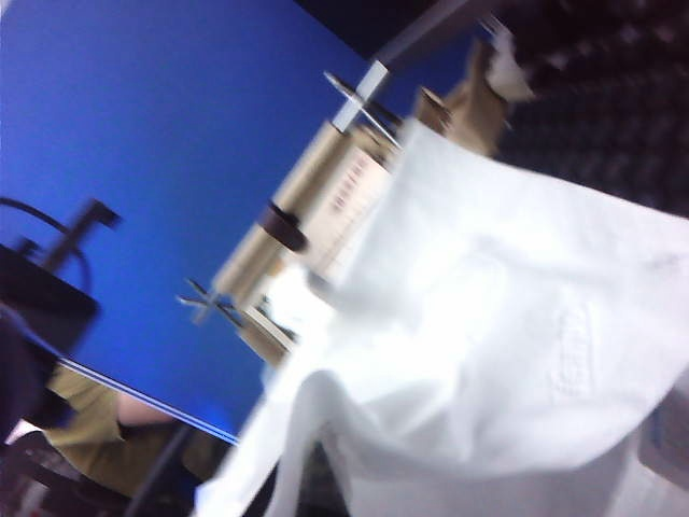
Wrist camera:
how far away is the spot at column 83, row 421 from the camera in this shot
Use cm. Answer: 92 cm
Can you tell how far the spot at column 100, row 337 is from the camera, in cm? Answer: 55 cm
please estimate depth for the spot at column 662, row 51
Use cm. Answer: 25 cm
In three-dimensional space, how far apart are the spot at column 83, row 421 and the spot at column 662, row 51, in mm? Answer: 1030 mm
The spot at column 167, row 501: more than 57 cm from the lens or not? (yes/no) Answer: Yes
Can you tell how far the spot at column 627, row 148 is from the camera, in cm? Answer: 24 cm
